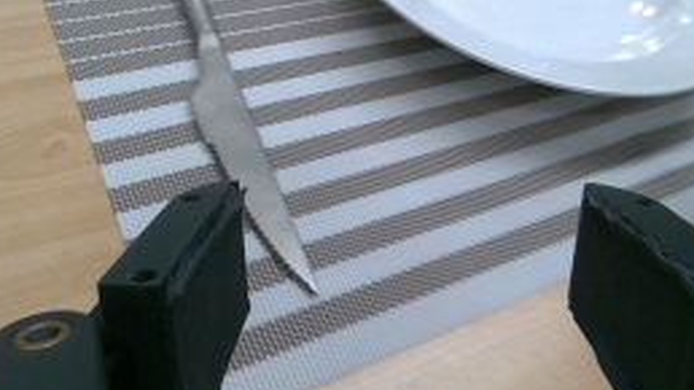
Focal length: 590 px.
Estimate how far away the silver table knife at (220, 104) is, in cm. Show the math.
Actual size ≈ 2.1 cm
Opposite edges: (195, 115), (243, 96)
Size in pixels = √((243 - 195)² + (115 - 96)²) = 52 px
Depth = focal length · actual size / size in pixels = 590 · 2.1 / 52 = 23.8 cm
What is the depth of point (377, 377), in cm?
18.3
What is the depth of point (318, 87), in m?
0.251
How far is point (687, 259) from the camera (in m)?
0.081
